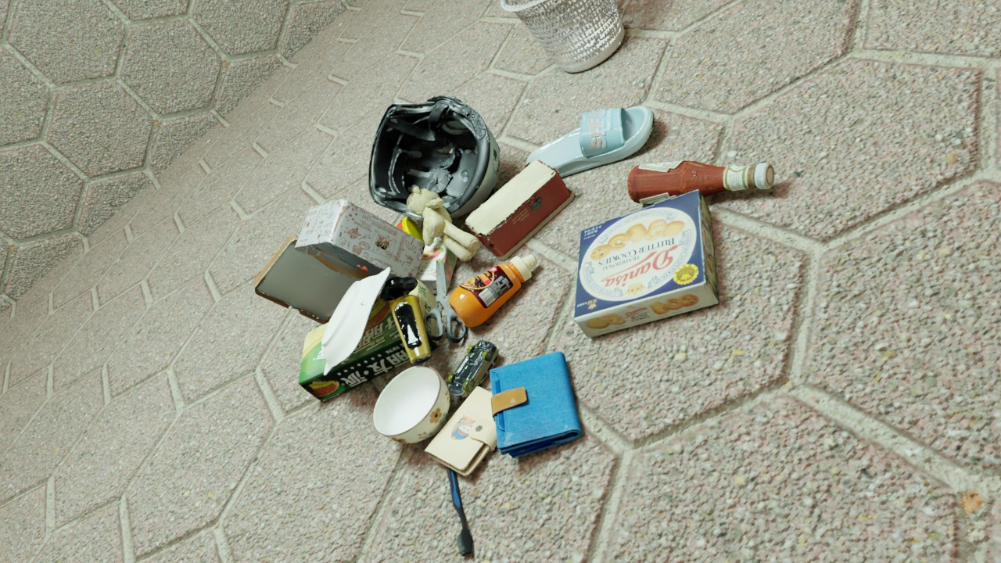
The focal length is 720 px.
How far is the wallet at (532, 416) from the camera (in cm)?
90.9
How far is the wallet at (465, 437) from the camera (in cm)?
94.2
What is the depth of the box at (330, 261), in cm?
122.3
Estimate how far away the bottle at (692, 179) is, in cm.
100.7
